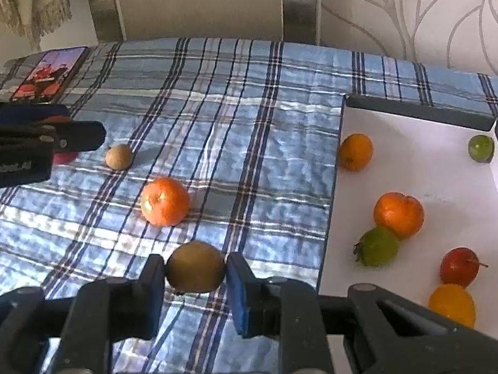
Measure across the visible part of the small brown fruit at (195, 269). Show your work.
Actual span ≈ 1.8 cm
Edge pixels: (195, 240), (195, 292)
Span in pixels = 292 - 240 = 52 px
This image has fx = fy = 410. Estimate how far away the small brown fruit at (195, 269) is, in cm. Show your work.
Distance from the camera = focal length · actual span / span in pixels = 410 · 1.8 / 52 = 14.2 cm
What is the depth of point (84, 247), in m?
0.319
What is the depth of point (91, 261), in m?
0.306
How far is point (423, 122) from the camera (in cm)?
35.8
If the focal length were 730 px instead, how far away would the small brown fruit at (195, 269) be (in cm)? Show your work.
Distance from the camera = focal length · actual span / span in pixels = 730 · 1.8 / 52 = 25.3 cm
